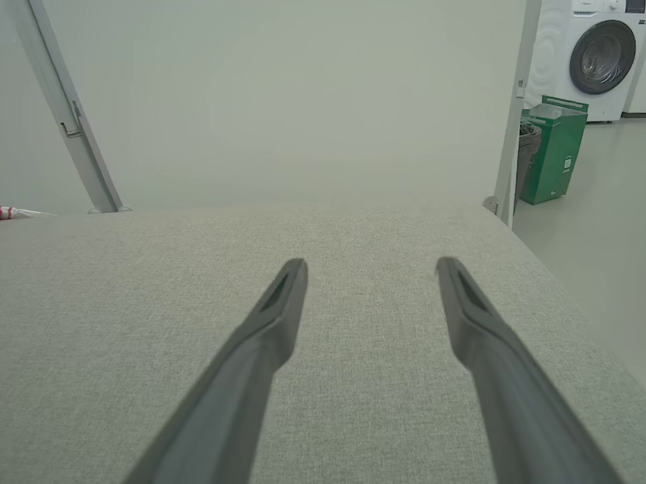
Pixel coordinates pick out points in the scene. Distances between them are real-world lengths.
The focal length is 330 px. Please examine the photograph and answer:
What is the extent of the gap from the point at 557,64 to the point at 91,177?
2.90 m

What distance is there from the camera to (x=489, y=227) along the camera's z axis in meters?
0.40

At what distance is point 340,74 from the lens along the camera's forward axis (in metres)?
0.66

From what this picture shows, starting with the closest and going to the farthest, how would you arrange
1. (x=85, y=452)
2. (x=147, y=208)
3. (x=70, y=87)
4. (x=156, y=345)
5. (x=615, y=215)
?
(x=85, y=452) → (x=156, y=345) → (x=70, y=87) → (x=147, y=208) → (x=615, y=215)

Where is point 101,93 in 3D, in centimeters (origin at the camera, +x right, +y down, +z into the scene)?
(-45.6, -30.9, 72.5)

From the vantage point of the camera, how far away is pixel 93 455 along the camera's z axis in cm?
20.7

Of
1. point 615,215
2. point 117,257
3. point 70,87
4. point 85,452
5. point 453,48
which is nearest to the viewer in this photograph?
point 85,452

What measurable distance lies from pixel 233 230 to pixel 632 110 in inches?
130.47

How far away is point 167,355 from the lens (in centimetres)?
25.7

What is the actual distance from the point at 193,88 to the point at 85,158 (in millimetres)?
312

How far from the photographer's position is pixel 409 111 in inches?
26.78

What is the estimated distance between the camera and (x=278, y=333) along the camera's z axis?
8.4 cm

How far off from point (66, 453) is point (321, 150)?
2.121 ft

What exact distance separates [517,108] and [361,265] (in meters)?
0.58

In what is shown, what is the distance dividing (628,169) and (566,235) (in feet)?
3.01

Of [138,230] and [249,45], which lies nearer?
[138,230]

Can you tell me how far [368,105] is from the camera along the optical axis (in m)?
0.68

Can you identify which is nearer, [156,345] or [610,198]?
[156,345]

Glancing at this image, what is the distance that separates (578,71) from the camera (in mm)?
2227

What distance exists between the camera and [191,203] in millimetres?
843

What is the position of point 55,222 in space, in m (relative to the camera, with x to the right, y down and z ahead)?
(-0.379, -0.028, 0.507)

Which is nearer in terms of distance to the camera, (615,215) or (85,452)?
(85,452)

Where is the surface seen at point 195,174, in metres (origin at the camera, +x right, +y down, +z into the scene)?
(-0.292, -0.157, 0.804)
